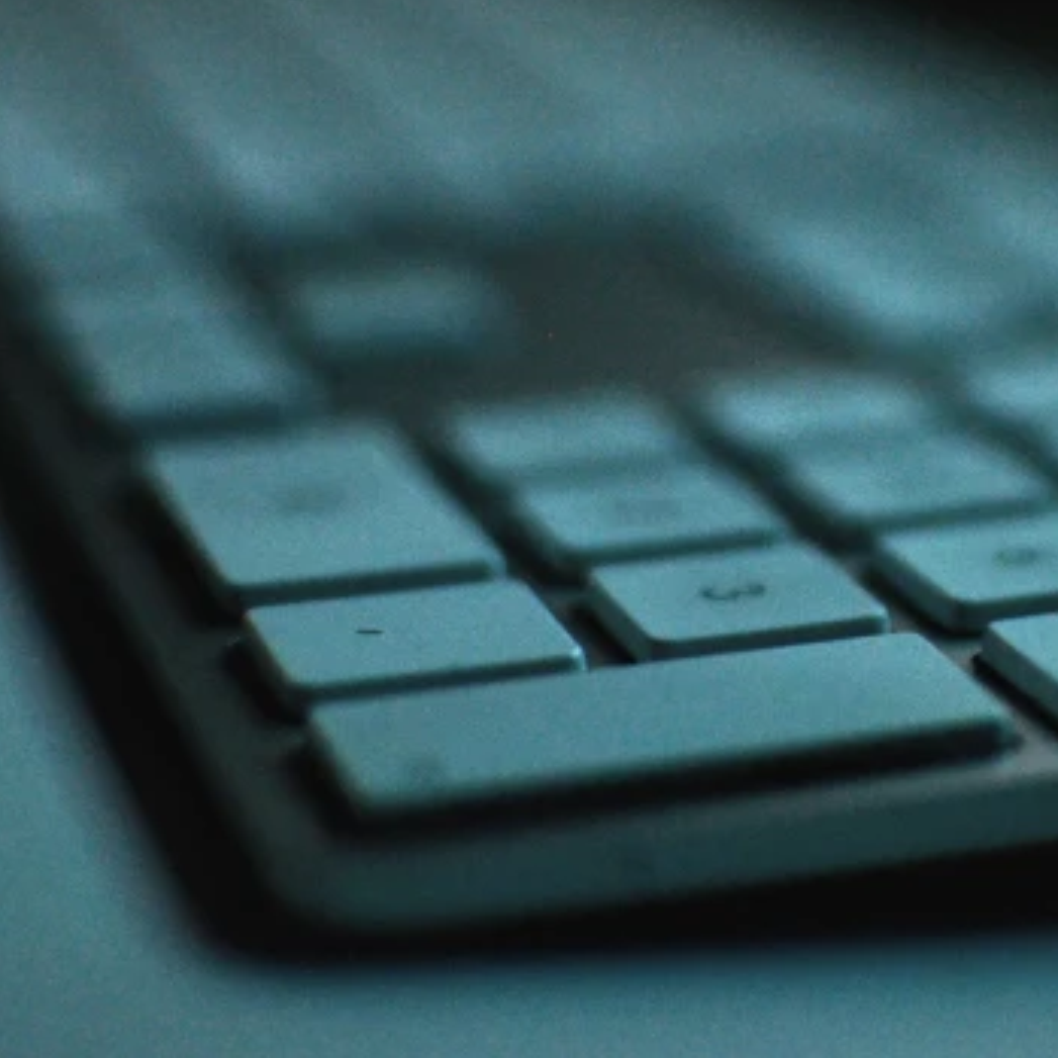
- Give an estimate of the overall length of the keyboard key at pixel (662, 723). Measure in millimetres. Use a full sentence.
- Physically, the keyboard key at pixel (662, 723) is about 33 mm in length.
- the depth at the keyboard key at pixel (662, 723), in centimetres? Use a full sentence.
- The camera is separated from the keyboard key at pixel (662, 723) by 19.8 cm.
